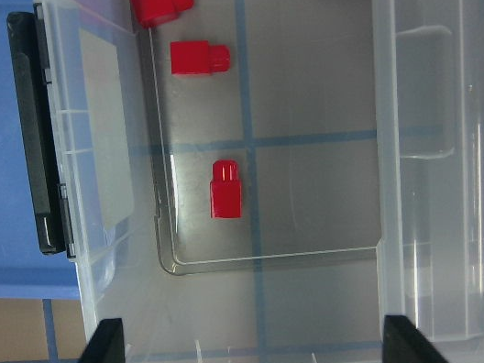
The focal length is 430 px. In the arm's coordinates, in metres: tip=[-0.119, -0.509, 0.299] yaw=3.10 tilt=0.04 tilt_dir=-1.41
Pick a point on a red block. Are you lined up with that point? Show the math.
Red block: at (226, 185)
Where the gripper would land: (234, 211)
Error right in the picture ≈ -0.007 m
Error up in the picture ≈ 0.026 m
Picture right, in the arm's axes = (cos(yaw), sin(yaw)) = (cos(3.10), sin(3.10)) = (-0.999, 0.042)
Picture up, in the arm's axes = (-sin(yaw), cos(yaw)) = (-0.042, -0.999)
Move = error right × picture right + error up × picture up = -0.007 × (-0.999, 0.042) + 0.026 × (-0.042, -0.999) = (0.006, -0.026) m
New position = tip + move = (-0.119, -0.509) + (0.006, -0.026) = (-0.113, -0.535) m
Distance to move = √(0.006² + (-0.026)²) = 0.027 m
Lined up (within 0.02 m)? 0.027 ≥ 0.02, so no
